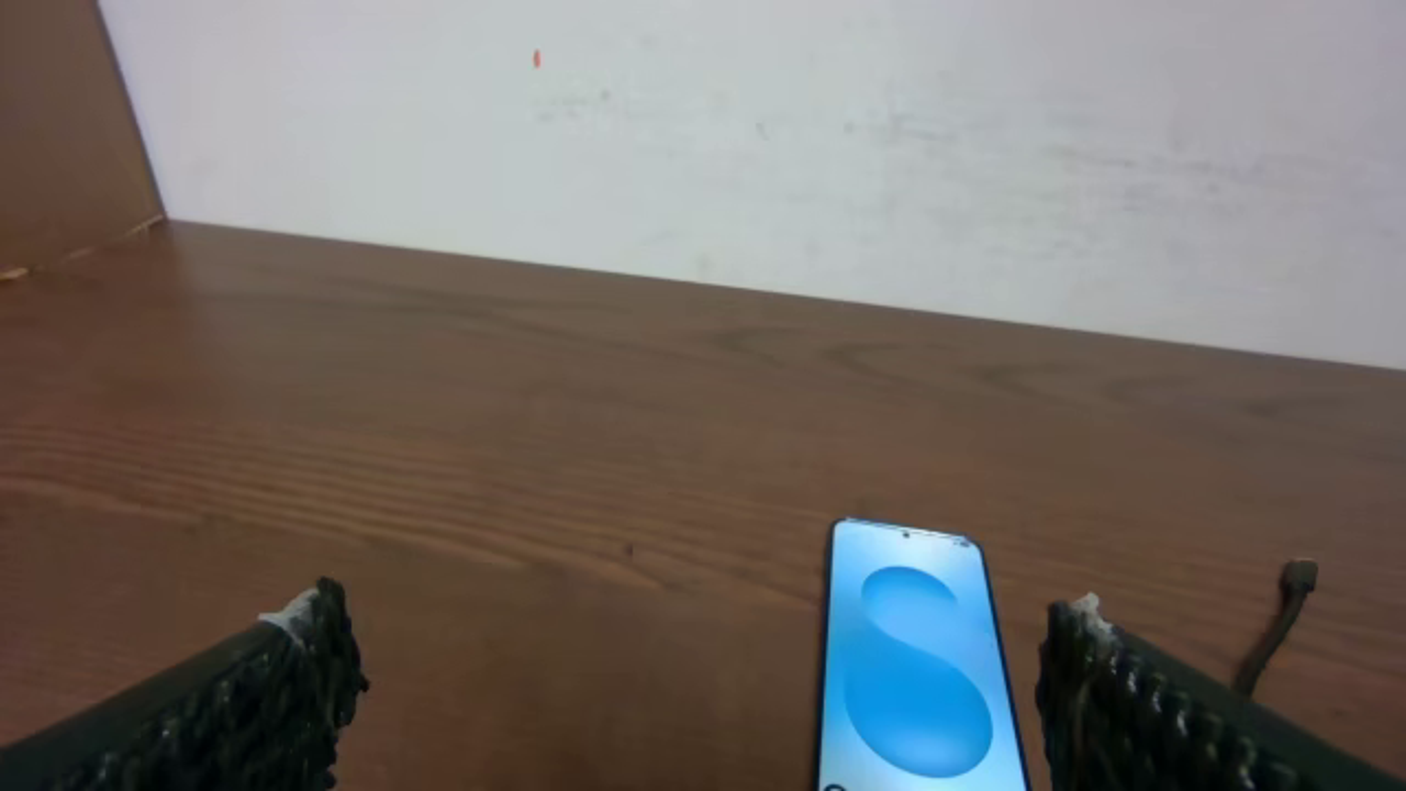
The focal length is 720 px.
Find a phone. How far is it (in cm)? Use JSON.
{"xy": [919, 734], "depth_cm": 26.0}
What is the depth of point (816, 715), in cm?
27.2
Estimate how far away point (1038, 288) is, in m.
0.59
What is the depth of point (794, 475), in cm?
39.8
